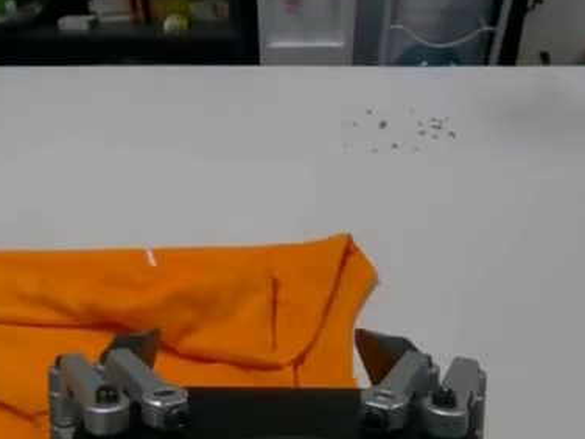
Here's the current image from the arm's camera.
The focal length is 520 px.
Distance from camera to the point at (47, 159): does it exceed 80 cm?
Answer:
Nope.
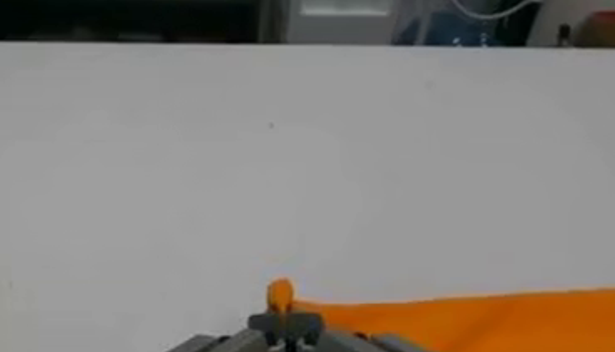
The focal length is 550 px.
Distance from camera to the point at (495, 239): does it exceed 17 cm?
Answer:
Yep.
